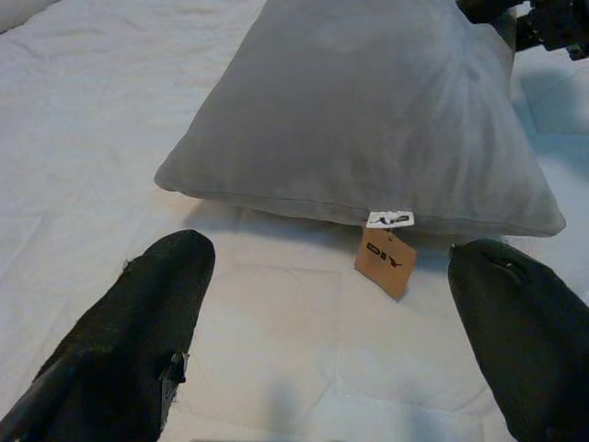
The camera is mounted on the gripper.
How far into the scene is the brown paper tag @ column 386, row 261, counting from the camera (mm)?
257 millimeters or so.
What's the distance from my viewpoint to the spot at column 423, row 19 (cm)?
The depth is 23.4 centimeters.
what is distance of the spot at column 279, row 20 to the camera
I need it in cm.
Somewhere near 27.7 centimeters.
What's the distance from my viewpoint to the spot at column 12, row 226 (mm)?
384 millimeters.
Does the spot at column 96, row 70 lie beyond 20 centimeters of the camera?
yes
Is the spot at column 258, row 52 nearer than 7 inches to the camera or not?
no
